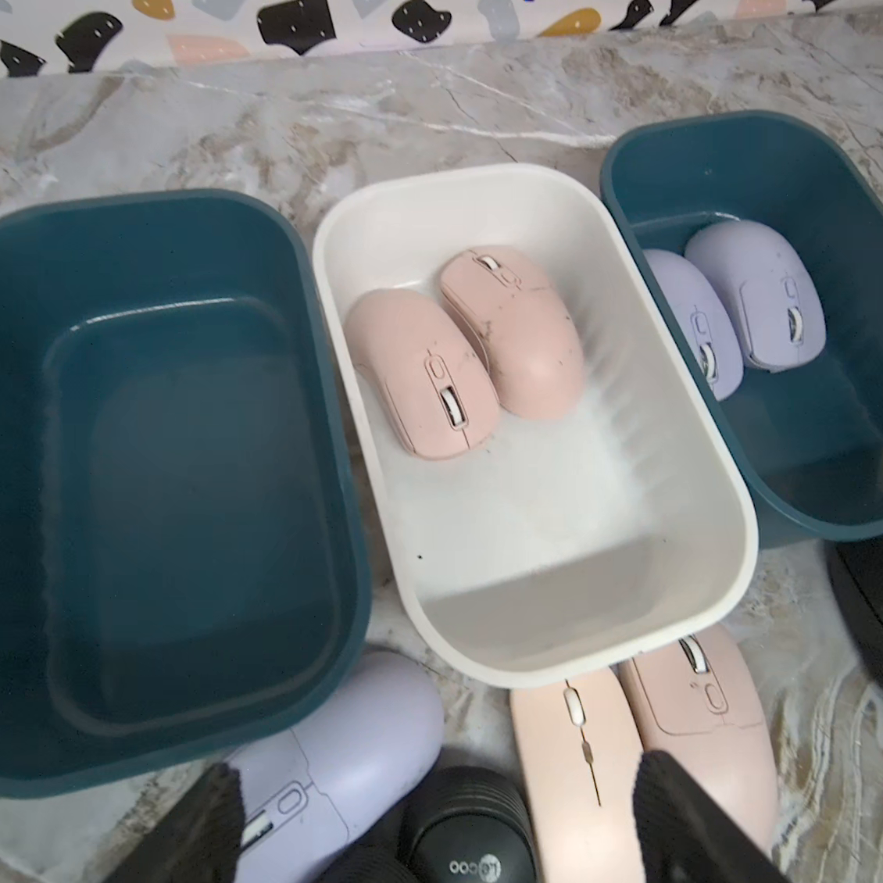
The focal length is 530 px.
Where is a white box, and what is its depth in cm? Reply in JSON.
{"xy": [570, 545], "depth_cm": 28.7}
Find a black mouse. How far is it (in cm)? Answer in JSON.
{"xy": [466, 851], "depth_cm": 21.0}
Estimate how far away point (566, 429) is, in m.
0.309
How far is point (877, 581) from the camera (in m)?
0.276
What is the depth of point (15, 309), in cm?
26.3
